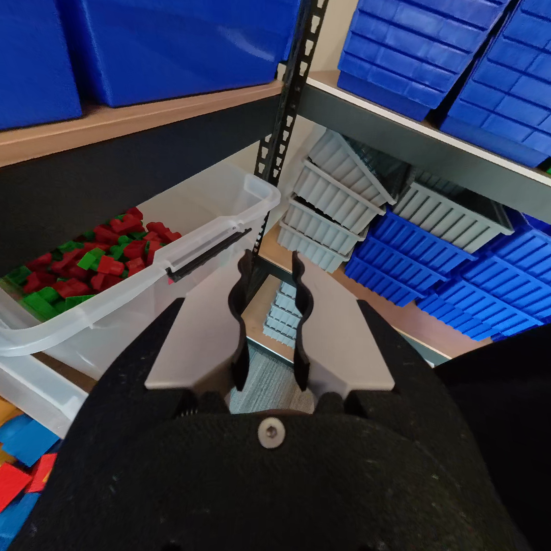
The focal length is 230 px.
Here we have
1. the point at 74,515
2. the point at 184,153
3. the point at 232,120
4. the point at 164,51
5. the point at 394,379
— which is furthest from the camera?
the point at 232,120

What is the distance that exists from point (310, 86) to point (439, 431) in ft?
1.924

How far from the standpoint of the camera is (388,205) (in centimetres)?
68.3

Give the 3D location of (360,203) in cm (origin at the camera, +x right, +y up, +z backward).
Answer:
(23.7, 20.2, -64.3)

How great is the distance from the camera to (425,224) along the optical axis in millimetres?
637

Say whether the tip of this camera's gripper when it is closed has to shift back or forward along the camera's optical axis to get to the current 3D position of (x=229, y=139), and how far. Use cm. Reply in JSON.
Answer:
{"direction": "forward", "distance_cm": 12.4}

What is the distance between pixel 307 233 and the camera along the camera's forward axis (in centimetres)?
78.5

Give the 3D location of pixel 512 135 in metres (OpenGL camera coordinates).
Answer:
(0.415, 0.245, -0.406)

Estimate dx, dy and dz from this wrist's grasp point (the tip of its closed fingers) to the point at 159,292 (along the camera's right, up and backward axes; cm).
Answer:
(-15.3, -3.7, -15.2)

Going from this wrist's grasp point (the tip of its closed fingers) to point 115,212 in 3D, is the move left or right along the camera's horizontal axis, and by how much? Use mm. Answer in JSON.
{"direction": "left", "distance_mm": 123}

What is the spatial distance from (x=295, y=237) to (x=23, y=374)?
0.723m

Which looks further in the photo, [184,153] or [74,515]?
[184,153]

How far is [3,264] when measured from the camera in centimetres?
12.7

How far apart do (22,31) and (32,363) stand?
203 millimetres

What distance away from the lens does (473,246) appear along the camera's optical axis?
2.023 ft

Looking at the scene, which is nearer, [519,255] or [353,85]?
[353,85]

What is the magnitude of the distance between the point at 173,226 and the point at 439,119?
643 millimetres

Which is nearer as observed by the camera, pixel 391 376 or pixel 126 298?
pixel 391 376

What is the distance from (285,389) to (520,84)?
1.257 meters

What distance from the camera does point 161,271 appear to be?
0.247 metres

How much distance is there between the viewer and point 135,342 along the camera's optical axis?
0.075 metres

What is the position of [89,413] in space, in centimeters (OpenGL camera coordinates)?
(-4.6, -3.4, -5.7)

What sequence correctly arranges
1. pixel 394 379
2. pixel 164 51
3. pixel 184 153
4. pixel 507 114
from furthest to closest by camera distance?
pixel 507 114 > pixel 184 153 > pixel 164 51 > pixel 394 379

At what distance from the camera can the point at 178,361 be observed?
0.070 meters

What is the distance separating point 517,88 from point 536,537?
562 mm

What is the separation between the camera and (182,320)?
0.275 ft

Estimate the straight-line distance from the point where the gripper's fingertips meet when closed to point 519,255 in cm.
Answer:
77.5
